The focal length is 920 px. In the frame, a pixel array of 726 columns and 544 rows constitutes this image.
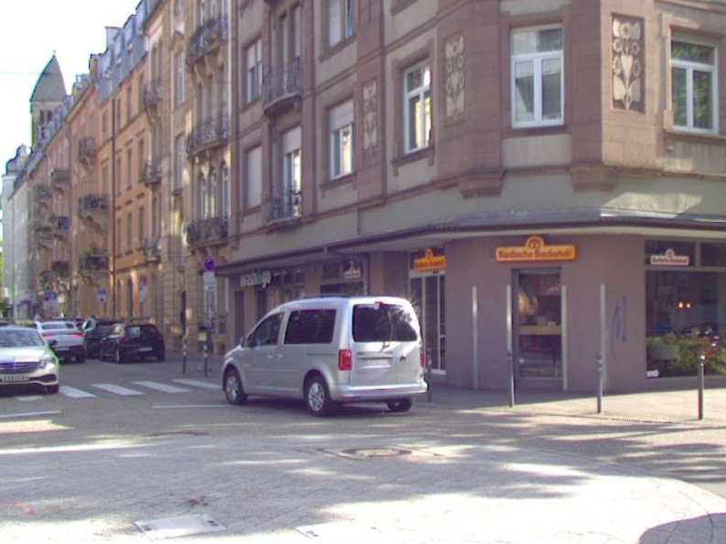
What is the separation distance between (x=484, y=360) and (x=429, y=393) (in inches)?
193

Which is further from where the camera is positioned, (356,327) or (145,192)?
(145,192)

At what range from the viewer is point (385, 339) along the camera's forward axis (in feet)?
43.9

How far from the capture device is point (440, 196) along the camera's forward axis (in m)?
19.6

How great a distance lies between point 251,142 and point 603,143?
1571cm

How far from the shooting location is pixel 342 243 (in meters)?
21.0

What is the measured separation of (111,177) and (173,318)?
50.7 feet

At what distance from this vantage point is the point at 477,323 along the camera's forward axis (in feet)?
59.7

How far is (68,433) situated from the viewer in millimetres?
11611

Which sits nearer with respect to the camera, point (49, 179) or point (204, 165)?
point (204, 165)

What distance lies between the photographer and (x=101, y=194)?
55021mm

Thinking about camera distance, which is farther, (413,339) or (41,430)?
(413,339)

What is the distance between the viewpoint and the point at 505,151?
1830cm

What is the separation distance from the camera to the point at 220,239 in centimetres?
3286

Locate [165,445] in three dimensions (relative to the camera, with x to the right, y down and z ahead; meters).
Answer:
(-2.12, 1.82, 9.78)

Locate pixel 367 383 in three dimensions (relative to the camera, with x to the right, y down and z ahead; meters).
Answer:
(0.07, 1.57, 13.14)

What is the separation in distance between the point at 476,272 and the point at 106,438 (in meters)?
9.17

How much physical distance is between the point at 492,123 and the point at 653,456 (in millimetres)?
10027

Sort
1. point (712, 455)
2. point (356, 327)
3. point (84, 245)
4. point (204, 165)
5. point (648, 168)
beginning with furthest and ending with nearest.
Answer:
1. point (84, 245)
2. point (204, 165)
3. point (648, 168)
4. point (356, 327)
5. point (712, 455)

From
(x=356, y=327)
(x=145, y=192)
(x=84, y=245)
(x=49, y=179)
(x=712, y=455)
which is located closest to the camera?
(x=712, y=455)

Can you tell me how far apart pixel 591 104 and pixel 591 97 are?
11cm

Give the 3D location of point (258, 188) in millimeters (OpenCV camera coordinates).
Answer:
(-3531, -2734, 30803)

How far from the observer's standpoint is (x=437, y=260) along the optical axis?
66.9 ft
